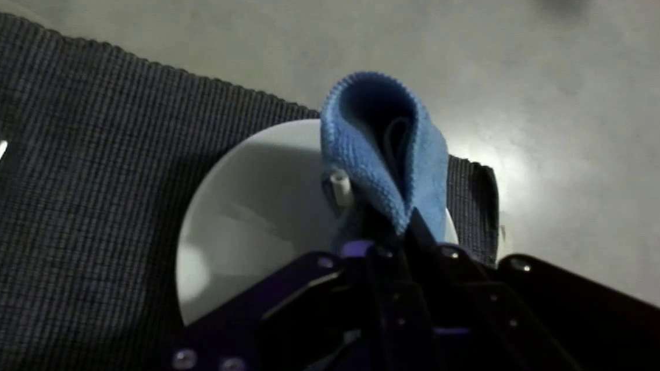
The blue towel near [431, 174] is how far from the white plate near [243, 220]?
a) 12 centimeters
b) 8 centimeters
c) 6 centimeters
b
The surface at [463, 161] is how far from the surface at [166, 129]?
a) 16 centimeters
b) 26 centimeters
a
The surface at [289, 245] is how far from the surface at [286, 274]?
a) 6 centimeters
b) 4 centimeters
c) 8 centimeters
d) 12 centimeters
c
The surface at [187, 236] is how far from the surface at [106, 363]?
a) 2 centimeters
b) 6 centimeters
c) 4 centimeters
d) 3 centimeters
b
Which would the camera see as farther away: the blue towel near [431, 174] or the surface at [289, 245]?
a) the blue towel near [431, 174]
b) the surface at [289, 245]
b
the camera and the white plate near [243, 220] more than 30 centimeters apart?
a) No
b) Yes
a
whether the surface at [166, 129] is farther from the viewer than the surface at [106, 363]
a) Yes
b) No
a
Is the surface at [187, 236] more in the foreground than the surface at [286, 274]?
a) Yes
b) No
b
